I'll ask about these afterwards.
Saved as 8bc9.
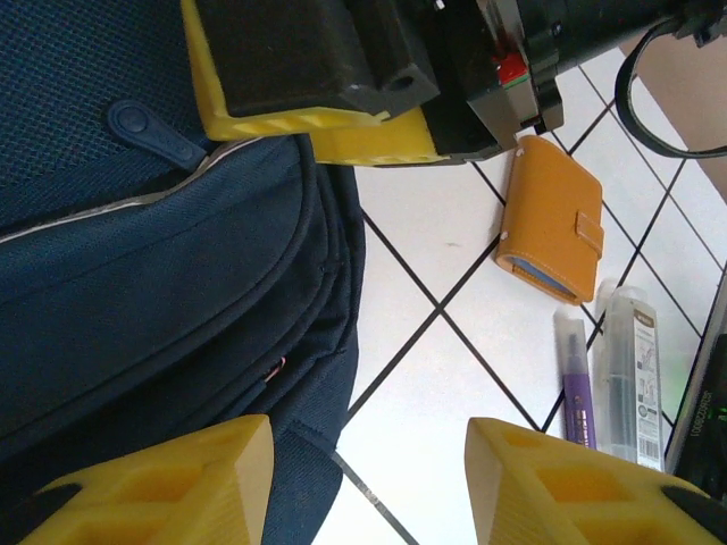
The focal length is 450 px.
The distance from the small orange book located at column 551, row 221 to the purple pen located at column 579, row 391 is 11.0cm.
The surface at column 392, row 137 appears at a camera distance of 16.6cm.
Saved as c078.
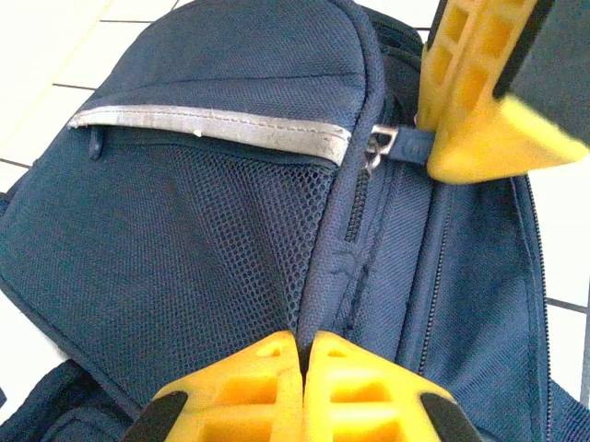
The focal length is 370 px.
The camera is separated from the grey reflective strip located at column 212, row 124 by 12.1cm.
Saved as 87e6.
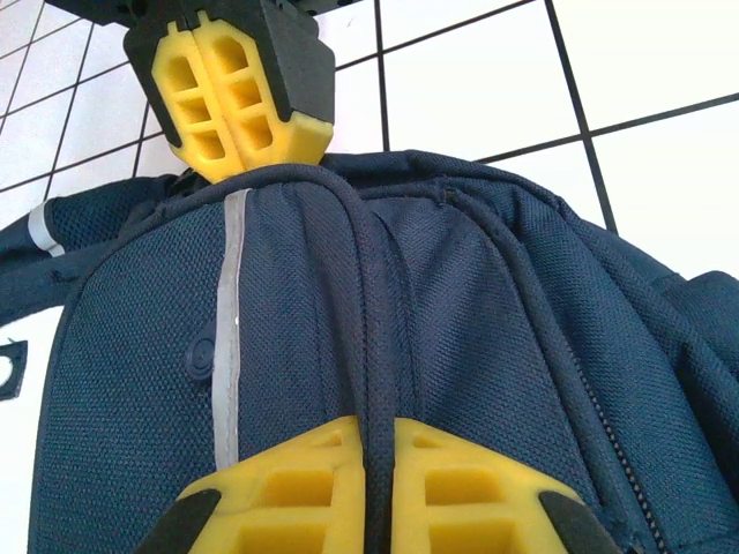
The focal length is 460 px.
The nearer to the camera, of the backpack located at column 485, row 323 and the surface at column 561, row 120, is the backpack located at column 485, row 323.
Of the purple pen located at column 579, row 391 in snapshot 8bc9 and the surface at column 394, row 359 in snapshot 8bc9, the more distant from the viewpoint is the purple pen located at column 579, row 391 in snapshot 8bc9.
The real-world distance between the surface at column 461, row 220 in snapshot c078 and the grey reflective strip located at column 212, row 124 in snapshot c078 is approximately 10.7cm.
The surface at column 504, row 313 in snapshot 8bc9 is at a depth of 28.1cm.
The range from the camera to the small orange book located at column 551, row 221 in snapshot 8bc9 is 29.6cm.
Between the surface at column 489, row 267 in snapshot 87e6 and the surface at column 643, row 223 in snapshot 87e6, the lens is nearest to the surface at column 489, row 267 in snapshot 87e6.
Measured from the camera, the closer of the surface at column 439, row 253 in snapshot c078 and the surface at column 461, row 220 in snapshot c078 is the surface at column 439, row 253 in snapshot c078.
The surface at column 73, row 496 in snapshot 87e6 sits 13.6cm from the camera.
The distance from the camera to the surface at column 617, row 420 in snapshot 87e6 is 10.8cm.
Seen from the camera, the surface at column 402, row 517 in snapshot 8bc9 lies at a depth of 21.3cm.
